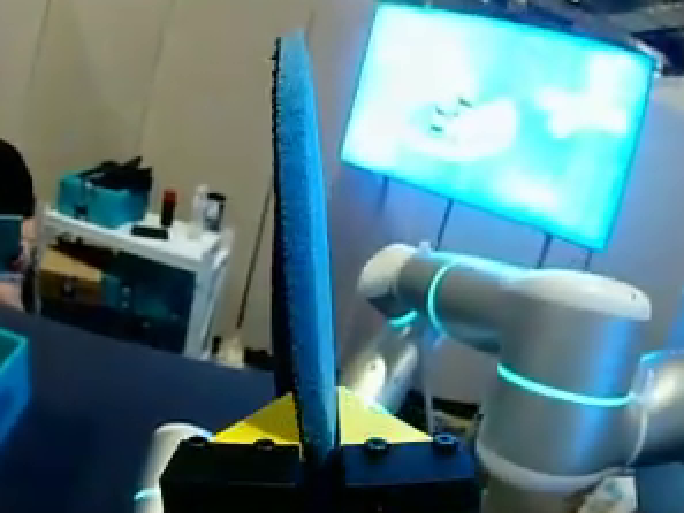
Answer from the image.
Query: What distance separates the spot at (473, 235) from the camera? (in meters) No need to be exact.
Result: 2.07 m.
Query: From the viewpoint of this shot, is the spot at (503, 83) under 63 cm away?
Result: No.
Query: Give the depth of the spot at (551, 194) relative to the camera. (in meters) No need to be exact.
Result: 1.47 m.
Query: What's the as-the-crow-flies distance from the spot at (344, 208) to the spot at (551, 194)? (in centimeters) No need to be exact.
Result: 98 cm.
